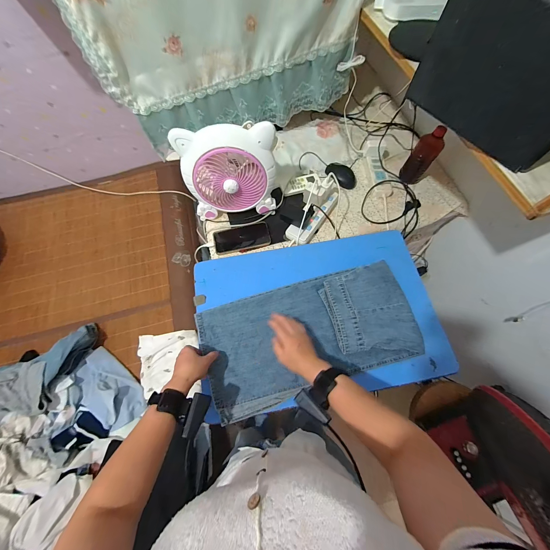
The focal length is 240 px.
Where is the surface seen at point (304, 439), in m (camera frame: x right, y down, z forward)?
(0.049, 0.281, 0.408)

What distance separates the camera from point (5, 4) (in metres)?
0.656

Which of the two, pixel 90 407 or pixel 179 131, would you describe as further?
pixel 90 407

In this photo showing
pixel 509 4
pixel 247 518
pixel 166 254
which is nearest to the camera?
pixel 247 518

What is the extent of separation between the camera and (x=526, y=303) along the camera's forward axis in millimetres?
671

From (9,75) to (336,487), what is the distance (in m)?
1.375

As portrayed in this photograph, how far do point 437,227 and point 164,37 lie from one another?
950 mm

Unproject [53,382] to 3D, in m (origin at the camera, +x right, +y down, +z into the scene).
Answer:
(-0.702, 0.340, 0.753)

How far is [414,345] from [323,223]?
40.3 centimetres

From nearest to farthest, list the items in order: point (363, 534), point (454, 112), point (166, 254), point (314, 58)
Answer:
1. point (363, 534)
2. point (454, 112)
3. point (314, 58)
4. point (166, 254)

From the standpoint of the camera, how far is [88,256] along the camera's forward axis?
1011 mm

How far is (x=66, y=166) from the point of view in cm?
108.5

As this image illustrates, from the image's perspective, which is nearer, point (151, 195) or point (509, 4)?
point (509, 4)

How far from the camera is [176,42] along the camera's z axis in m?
0.551

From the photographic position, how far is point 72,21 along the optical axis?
1.571ft

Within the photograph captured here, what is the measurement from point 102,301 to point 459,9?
1227mm

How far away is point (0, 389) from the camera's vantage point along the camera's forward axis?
29.63 inches

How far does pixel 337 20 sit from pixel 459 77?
403 millimetres

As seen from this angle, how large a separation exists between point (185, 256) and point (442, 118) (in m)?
0.930

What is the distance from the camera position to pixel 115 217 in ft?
3.588

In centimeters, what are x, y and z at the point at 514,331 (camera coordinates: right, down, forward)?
(70.2, 16.6, 71.0)

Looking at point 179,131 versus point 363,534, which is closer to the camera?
point 363,534

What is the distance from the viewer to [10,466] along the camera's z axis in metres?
0.662
